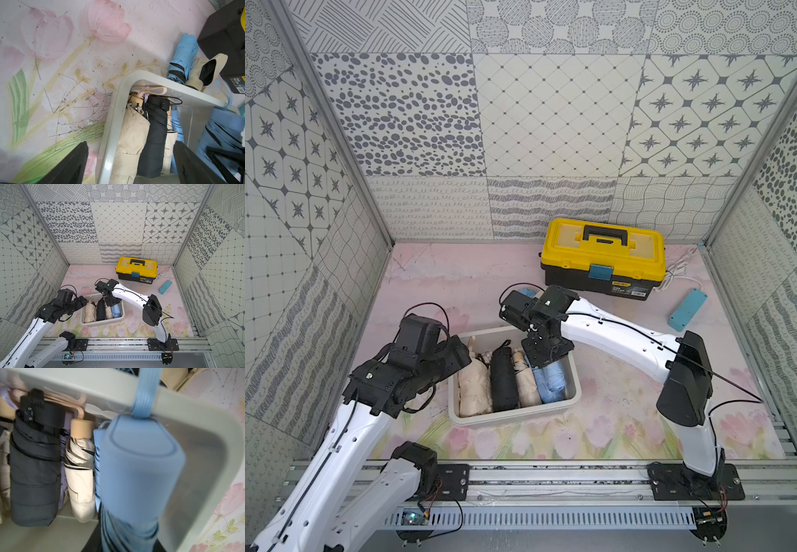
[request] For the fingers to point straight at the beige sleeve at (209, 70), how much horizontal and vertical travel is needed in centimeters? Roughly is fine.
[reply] Right 22 cm and up 0 cm.
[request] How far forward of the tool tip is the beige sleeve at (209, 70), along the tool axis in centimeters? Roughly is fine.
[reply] 21 cm.
